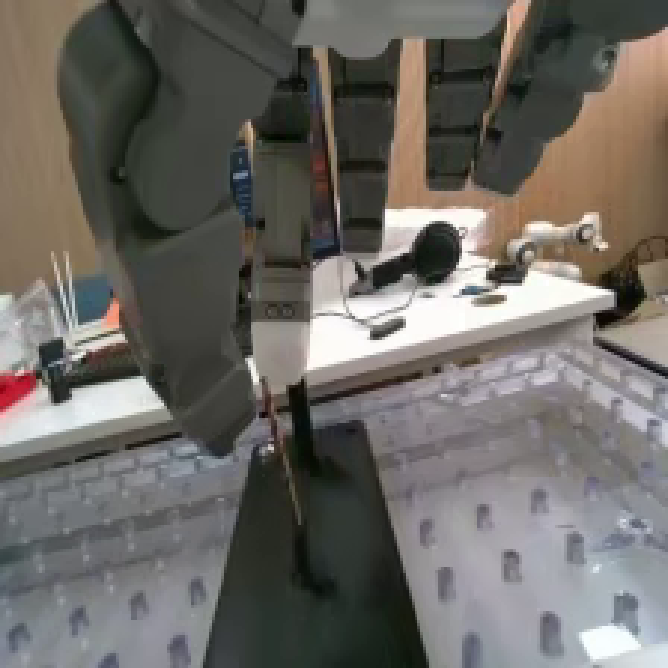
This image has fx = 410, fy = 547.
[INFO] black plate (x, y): (320, 597)
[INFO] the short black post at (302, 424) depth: 21.5 centimeters
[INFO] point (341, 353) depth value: 60.7 centimeters
